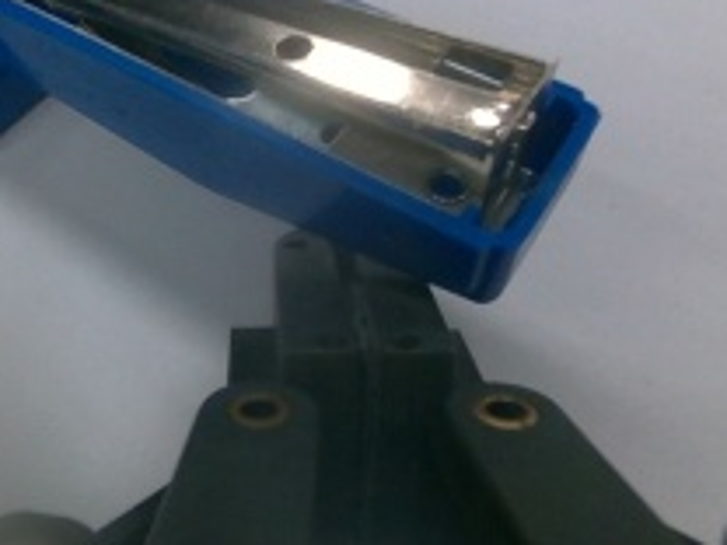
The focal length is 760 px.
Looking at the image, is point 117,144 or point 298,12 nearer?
point 298,12

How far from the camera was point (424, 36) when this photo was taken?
90 millimetres

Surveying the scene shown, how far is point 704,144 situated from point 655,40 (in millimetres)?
26

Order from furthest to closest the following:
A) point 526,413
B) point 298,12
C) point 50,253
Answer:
point 50,253 > point 298,12 > point 526,413

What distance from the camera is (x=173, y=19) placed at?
3.62 inches

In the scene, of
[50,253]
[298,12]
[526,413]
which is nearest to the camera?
[526,413]

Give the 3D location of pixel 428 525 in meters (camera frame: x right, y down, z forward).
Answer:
(0.006, 0.025, 0.077)

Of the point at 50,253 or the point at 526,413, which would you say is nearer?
the point at 526,413

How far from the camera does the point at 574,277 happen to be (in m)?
0.13

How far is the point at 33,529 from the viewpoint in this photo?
0.184ft

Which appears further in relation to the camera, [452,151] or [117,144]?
[117,144]

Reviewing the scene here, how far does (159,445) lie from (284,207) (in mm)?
43

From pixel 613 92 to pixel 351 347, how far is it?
0.10 metres

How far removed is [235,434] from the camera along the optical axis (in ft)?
0.21

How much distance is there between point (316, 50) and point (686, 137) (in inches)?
3.35

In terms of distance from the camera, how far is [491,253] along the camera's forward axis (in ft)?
0.27

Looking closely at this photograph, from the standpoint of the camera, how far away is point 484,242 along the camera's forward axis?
3.25 inches

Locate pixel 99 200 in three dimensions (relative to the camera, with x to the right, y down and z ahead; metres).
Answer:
(-0.043, -0.012, 0.119)

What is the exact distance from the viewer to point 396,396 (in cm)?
7.5

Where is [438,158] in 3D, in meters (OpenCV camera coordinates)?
(0.008, -0.013, 0.086)

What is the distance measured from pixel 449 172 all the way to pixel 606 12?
0.09m

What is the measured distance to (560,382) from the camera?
0.386 ft
